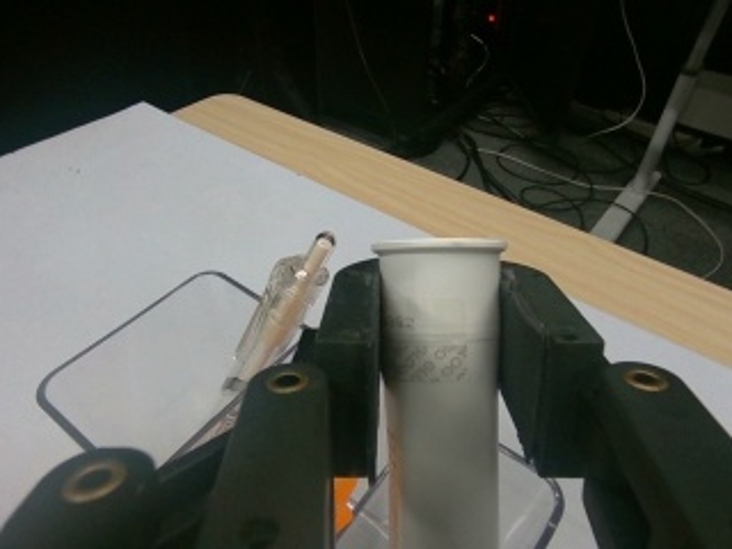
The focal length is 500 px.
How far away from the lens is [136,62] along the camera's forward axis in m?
1.097

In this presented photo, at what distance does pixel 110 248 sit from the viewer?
33.1 cm

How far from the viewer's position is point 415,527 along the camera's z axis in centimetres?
8.5

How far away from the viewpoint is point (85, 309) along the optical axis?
293mm

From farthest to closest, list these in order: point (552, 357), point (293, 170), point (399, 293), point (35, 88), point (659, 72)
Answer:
point (659, 72) > point (35, 88) > point (293, 170) > point (399, 293) > point (552, 357)

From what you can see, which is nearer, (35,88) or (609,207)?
(35,88)

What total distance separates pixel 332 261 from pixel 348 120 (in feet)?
4.306

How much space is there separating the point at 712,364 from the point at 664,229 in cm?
128.8

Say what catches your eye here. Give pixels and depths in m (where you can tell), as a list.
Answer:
- clear pen (284,307)
- white tube (438,378): 0.087 m

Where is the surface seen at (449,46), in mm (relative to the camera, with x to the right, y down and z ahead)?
(281, -761, 1641)

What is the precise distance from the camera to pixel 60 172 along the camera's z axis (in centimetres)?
39.4

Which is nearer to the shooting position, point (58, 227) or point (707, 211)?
point (58, 227)

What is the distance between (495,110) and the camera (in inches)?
72.37

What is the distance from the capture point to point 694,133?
1.613 m

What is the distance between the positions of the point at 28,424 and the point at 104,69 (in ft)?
3.283

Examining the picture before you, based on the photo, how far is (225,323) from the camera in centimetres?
17.5

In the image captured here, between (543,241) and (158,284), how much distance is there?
0.879ft

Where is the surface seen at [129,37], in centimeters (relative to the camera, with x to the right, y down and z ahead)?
(-49.4, -49.7, 106.4)
